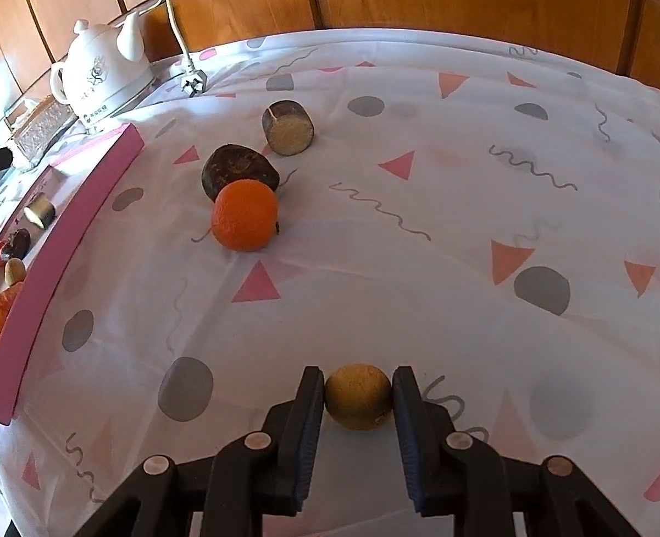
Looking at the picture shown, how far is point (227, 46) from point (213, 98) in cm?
17.9

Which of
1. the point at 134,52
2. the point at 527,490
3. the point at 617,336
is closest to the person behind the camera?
the point at 527,490

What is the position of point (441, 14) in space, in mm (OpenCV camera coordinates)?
(121, -299, 296)

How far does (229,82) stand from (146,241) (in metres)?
0.266

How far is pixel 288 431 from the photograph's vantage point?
0.080m

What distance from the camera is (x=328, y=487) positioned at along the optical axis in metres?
0.107

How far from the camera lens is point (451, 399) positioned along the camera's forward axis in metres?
0.121

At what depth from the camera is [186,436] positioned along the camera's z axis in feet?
0.416

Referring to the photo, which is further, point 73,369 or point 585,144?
point 585,144

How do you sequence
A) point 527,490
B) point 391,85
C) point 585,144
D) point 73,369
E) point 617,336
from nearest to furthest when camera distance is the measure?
point 527,490 → point 617,336 → point 73,369 → point 585,144 → point 391,85

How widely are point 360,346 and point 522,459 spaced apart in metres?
0.084

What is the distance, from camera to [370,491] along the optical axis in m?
0.104

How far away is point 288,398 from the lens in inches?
5.23

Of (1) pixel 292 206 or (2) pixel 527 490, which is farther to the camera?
(1) pixel 292 206

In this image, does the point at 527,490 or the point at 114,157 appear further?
the point at 114,157

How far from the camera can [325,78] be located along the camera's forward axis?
0.905 feet

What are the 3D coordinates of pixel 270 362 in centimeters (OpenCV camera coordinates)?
(-2.7, 4.1, 14.4)

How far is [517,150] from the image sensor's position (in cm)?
20.3

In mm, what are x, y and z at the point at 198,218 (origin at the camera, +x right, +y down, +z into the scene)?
(-88, -34, 211)

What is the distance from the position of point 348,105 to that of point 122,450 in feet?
0.950

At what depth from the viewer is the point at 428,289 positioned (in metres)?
0.152

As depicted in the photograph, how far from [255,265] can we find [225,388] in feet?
0.224

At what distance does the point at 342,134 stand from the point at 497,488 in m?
0.241
